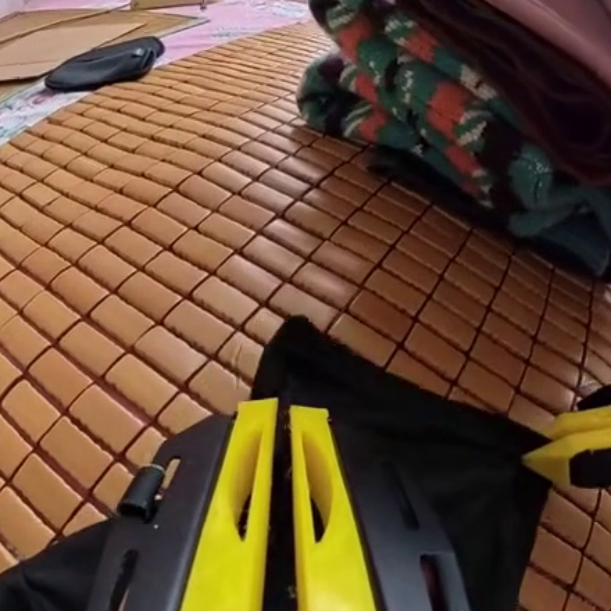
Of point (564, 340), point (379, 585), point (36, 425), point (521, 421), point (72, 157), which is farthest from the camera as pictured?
point (72, 157)

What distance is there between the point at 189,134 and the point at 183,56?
0.900 feet

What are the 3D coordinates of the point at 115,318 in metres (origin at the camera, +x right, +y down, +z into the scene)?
(-0.115, 0.004, 0.225)

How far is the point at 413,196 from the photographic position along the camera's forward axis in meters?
0.34

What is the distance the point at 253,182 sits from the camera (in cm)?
32.1

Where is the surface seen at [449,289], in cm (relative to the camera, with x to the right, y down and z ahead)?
(10.3, -1.4, 27.5)

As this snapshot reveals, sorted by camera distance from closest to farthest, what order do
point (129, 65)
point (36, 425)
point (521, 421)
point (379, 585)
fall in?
1. point (379, 585)
2. point (36, 425)
3. point (521, 421)
4. point (129, 65)

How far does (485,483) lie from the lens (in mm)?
190

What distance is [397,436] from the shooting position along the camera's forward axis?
20.4cm

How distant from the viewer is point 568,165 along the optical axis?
0.23 meters

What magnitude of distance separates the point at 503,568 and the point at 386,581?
15.5 cm

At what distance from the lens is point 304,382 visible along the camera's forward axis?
0.724ft

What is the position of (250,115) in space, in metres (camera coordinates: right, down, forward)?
(-0.055, -0.201, 0.395)

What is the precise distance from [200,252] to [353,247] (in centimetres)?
10.7

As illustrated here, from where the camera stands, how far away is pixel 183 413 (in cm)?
19.3

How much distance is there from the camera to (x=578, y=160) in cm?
22.7

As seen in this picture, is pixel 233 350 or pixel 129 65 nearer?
pixel 233 350

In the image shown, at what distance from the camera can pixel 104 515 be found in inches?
6.05

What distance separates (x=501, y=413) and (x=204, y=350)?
184 mm

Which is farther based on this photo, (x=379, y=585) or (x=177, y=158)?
(x=177, y=158)

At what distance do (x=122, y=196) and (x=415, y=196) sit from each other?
0.24 m

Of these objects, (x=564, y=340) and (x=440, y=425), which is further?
(x=564, y=340)

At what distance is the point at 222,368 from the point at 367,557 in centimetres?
15.9
